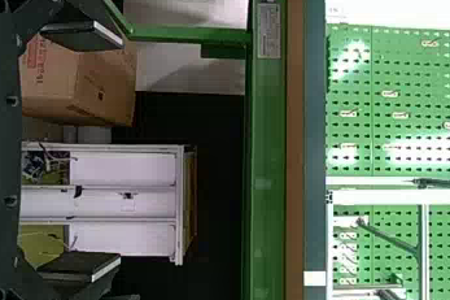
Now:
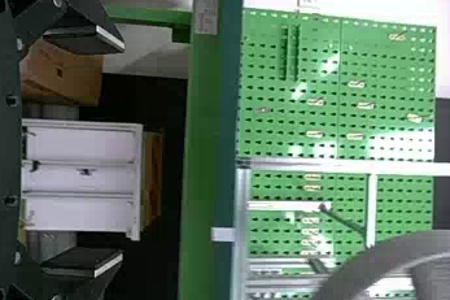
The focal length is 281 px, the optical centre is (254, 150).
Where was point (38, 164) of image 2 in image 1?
[81, 189]
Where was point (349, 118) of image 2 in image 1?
[383, 129]
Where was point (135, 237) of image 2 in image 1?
[179, 261]
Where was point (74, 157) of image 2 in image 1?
[116, 181]
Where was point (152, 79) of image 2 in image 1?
[181, 96]
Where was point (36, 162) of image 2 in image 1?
[79, 188]
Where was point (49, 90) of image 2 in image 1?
[91, 114]
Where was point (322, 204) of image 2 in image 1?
[359, 219]
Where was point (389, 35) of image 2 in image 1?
[422, 42]
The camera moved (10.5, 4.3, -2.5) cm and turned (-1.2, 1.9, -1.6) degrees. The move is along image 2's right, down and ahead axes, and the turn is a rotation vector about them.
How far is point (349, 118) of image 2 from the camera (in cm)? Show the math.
In image 1: (383, 129)
Lens distortion: small
With the camera's turn undone = (383, 129) rotated by (1.2, -1.9, 1.6) degrees = (373, 127)
Shift in x = 373 − 349 = 24 px
Pixels from centre = 373 − 254 = 119 px
Depth = (focal length × move right − pixels from centre × move ahead) ÷ shift = (281 × 10.5 − 119 × (-2.5)) ÷ 24 = (2950.5 − (-297.5)) ÷ 24 = 3248 ÷ 24 = 135.3 cm
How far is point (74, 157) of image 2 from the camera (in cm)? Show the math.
In image 1: (116, 181)
Lens distortion: small
With the camera's turn undone = (116, 181) rotated by (1.2, -1.9, 1.6) degrees = (104, 171)
Shift in x = 104 − 74 = 30 px
Pixels from centre = 104 − 254 = -150 px
Depth = (focal length × move right − pixels from centre × move ahead) ÷ shift = (281 × 10.5 − (-150) × (-2.5)) ÷ 30 = (2950.5 − 375) ÷ 30 = 2575.5 ÷ 30 = 85.8 cm
